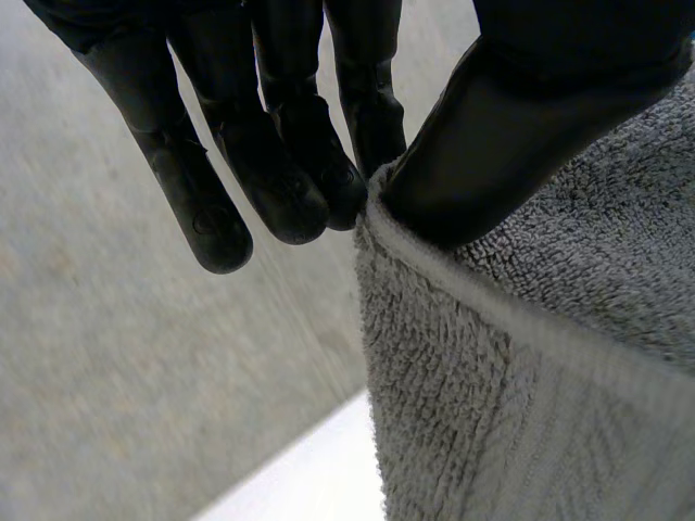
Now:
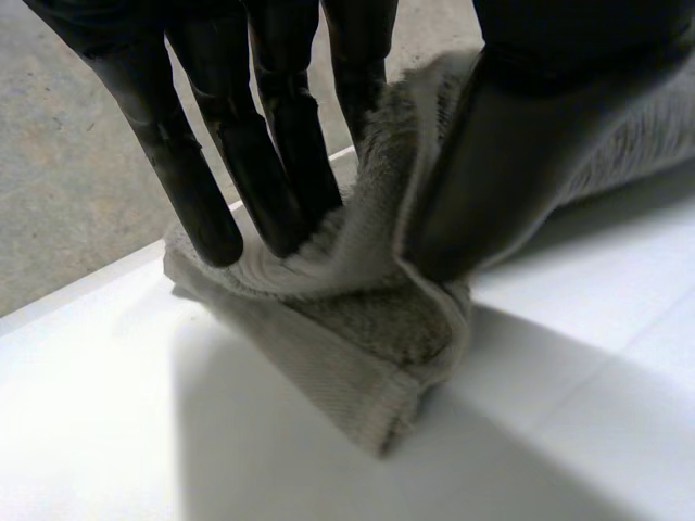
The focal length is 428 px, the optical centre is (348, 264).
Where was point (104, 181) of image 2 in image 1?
[167, 462]
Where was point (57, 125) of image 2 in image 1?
[131, 423]
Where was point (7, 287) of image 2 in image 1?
out of view
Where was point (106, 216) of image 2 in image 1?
[169, 492]
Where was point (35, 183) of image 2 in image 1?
[112, 476]
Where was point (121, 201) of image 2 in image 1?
[181, 476]
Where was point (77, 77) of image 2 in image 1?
[149, 381]
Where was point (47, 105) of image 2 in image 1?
[125, 409]
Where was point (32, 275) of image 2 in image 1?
out of view
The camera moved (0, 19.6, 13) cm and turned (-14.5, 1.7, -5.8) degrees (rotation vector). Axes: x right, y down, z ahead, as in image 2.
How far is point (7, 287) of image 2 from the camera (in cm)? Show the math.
In image 1: out of view, so can't triangulate
Depth by eye ~ 48.9 cm
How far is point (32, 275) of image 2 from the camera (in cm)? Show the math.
In image 1: out of view, so can't triangulate
Depth by eye ~ 49.7 cm
